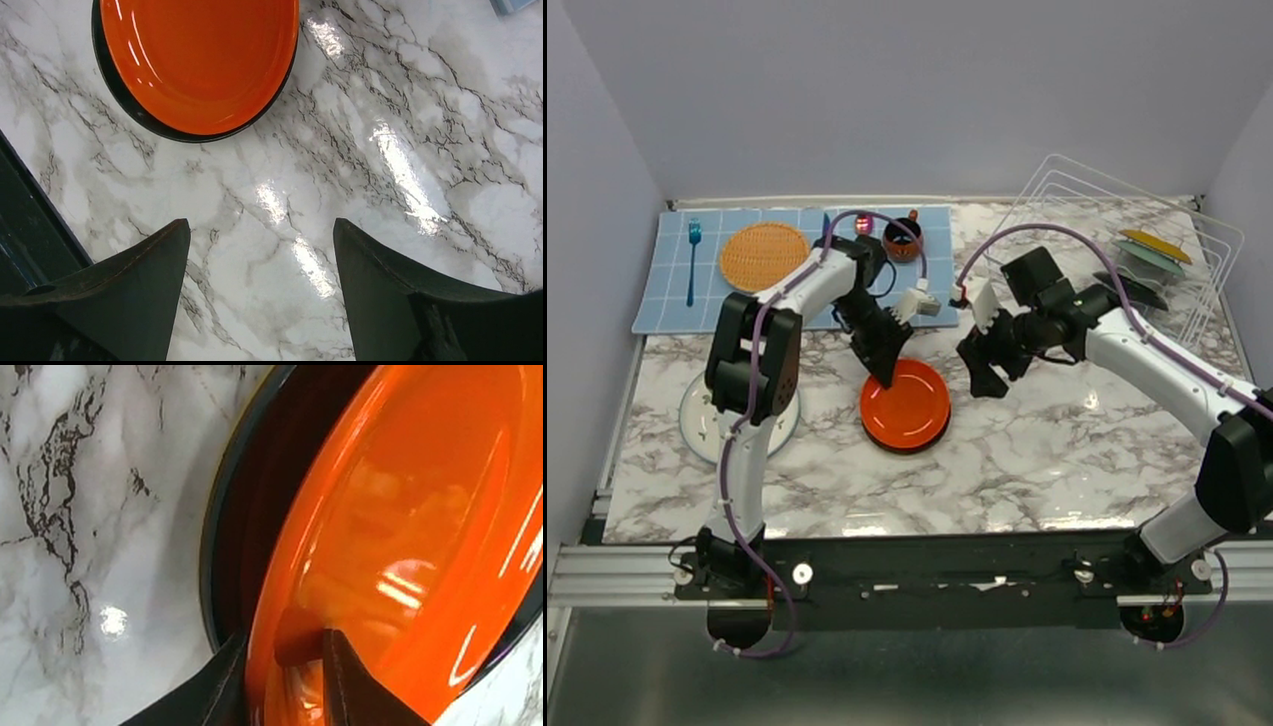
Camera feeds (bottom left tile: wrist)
How much left-right adjustment before the fingers are lined up with the glossy black round plate at <267, 456>?
Left: 5 mm.
Moving forward 20 mm along where it's aimed, does the hand stay short of the glossy black round plate at <267, 456>?
Yes.
